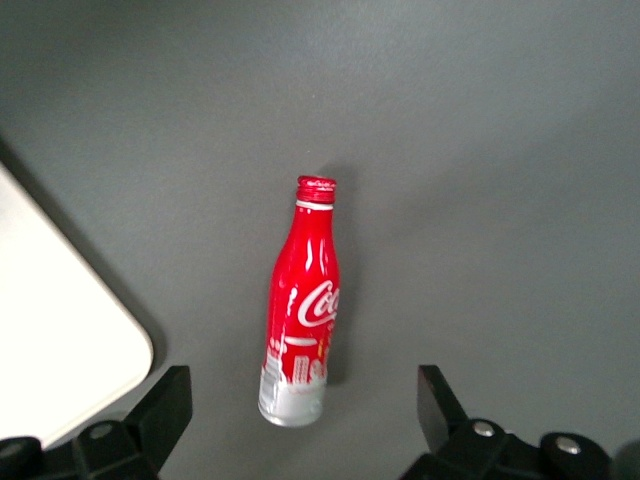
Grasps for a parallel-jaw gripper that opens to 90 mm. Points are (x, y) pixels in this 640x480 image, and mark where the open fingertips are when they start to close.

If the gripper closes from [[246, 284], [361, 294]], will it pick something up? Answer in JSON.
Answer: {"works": true}

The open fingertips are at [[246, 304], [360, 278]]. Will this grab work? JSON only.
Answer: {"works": true}

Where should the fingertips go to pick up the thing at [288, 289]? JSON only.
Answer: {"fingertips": [[255, 293], [350, 303]]}

